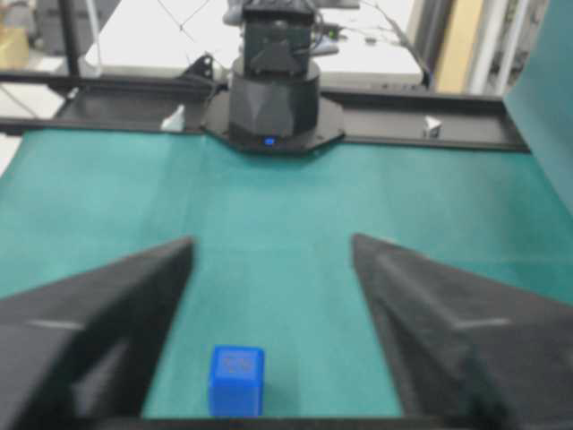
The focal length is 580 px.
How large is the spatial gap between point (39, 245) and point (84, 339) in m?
0.51

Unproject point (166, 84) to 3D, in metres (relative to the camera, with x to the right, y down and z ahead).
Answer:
(-0.165, -0.200, 0.837)

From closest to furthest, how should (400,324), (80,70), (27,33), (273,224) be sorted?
(400,324) < (273,224) < (80,70) < (27,33)

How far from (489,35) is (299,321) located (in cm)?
144.7

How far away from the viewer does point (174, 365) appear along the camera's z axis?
46.3 cm

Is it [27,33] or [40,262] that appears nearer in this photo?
[40,262]

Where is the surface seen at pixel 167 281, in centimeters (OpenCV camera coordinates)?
(-2.6, 1.3, 13.5)

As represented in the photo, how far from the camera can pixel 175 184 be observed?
0.67m

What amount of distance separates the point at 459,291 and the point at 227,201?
55.3 cm

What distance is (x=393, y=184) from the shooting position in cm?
70.2

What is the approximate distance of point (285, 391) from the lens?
1.495ft

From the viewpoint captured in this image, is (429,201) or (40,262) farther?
(429,201)

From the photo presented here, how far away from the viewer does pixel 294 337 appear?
500 mm

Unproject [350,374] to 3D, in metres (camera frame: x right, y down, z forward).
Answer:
(0.056, 0.123, 0.475)

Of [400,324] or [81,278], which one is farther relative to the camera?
[400,324]

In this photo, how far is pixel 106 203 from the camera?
62.2cm

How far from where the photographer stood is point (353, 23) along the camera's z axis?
46.50 inches

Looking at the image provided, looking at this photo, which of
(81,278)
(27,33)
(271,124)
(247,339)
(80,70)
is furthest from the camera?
(27,33)

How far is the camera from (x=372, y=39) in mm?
1105

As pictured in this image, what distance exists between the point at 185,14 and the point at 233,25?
9.7 cm

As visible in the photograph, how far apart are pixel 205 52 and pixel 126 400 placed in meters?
0.80

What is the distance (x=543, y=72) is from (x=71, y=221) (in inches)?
23.75

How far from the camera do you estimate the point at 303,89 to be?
712 mm
